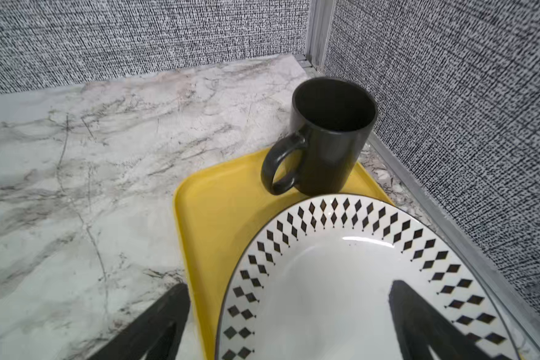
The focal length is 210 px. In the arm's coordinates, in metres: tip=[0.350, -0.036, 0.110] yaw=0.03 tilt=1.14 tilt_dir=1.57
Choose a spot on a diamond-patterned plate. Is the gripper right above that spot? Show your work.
Diamond-patterned plate: at (335, 288)
Where the gripper would land: (281, 324)
Offset right in the picture: about 0.048 m
Offset up in the picture: about 0.026 m
Picture right, in the arm's axes = (cos(yaw), sin(yaw)) = (cos(0.03), sin(0.03)) = (1.000, 0.030)
Picture up, in the arm's axes = (-sin(yaw), cos(yaw)) = (-0.030, 1.000)
Move = offset right * picture right + offset up * picture up = 0.048 * (1.000, 0.030) + 0.026 * (-0.030, 1.000) = (0.047, 0.027) m
Goal = tip + move = (0.350, -0.036) + (0.047, 0.027) = (0.397, -0.009) m
Length of the move = sqrt(0.047^2 + 0.027^2) = 0.054 m
Lined up (within 0.02 m)? 0.054 >= 0.02, so no
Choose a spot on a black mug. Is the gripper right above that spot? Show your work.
Black mug: at (332, 137)
Where the gripper would land: (281, 324)
Offset right in the picture: about 0.039 m
Offset up in the picture: about 0.118 m
Picture right, in the arm's axes = (cos(yaw), sin(yaw)) = (cos(0.03), sin(0.03)) = (1.000, 0.030)
Picture up, in the arm's axes = (-sin(yaw), cos(yaw)) = (-0.030, 1.000)
Move = offset right * picture right + offset up * picture up = 0.039 * (1.000, 0.030) + 0.118 * (-0.030, 1.000) = (0.035, 0.119) m
Goal = tip + move = (0.350, -0.036) + (0.035, 0.119) = (0.385, 0.083) m
Length of the move = sqrt(0.035^2 + 0.119^2) = 0.124 m
Lined up (within 0.02 m)? 0.124 >= 0.02, so no
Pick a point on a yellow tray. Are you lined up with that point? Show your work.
Yellow tray: at (217, 205)
Where the gripper would land: (281, 324)
Offset right in the picture: about -0.075 m
Offset up in the picture: about 0.105 m
Picture right, in the arm's axes = (cos(yaw), sin(yaw)) = (cos(0.03), sin(0.03)) = (1.000, 0.030)
Picture up, in the arm's axes = (-sin(yaw), cos(yaw)) = (-0.030, 1.000)
Move = offset right * picture right + offset up * picture up = -0.075 * (1.000, 0.030) + 0.105 * (-0.030, 1.000) = (-0.078, 0.103) m
Goal = tip + move = (0.350, -0.036) + (-0.078, 0.103) = (0.272, 0.067) m
Length of the move = sqrt((-0.078)^2 + 0.103^2) = 0.129 m
Lined up (within 0.02 m)? 0.129 >= 0.02, so no
